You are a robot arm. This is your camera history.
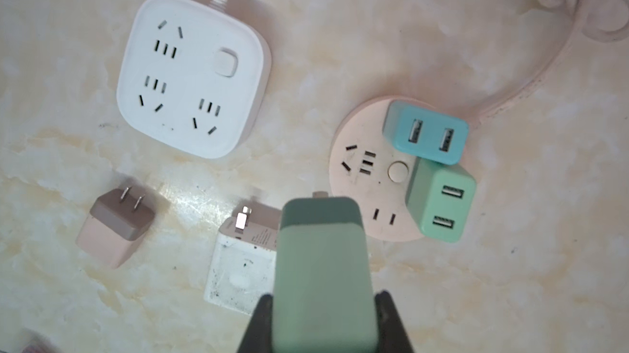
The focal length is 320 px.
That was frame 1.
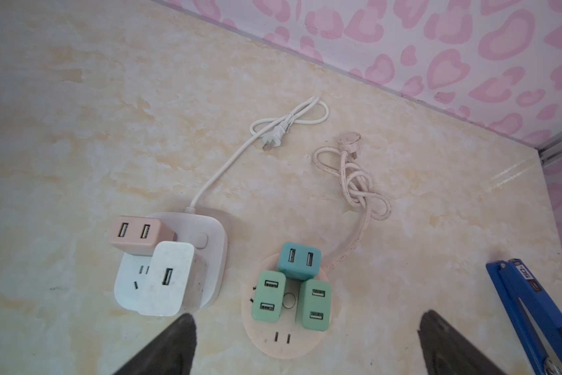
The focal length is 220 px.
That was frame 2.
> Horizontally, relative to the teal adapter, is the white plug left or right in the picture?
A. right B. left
B
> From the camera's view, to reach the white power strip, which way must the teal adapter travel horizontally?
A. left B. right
A
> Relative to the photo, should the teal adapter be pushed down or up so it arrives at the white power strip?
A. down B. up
B
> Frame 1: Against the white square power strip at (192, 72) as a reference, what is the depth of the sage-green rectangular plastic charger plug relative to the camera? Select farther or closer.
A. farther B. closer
B
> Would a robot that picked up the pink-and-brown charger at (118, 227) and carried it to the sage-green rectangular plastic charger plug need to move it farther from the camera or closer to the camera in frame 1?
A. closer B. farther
A
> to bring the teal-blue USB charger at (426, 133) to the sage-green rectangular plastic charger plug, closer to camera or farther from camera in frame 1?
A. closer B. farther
A
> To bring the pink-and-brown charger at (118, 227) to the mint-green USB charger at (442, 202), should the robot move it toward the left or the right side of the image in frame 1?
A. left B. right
B
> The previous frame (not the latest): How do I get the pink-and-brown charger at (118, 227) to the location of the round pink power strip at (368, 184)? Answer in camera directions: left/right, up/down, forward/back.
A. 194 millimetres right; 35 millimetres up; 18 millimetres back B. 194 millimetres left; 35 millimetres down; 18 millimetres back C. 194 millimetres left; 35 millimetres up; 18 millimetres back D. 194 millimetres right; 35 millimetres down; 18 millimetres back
A
